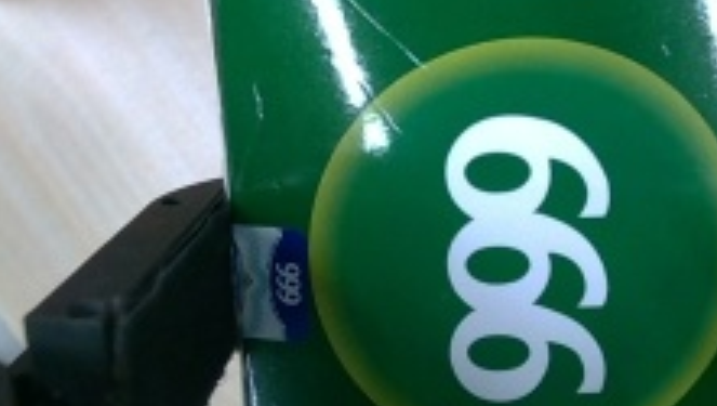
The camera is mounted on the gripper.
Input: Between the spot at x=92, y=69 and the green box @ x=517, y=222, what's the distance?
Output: 22.7 cm
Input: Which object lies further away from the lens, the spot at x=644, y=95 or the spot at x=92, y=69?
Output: The spot at x=92, y=69
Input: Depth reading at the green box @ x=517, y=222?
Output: 7.6 cm
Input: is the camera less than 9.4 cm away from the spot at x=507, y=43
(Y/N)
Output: Y
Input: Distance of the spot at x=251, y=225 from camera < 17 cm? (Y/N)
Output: Y
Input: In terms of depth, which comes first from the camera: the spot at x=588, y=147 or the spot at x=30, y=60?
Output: The spot at x=588, y=147
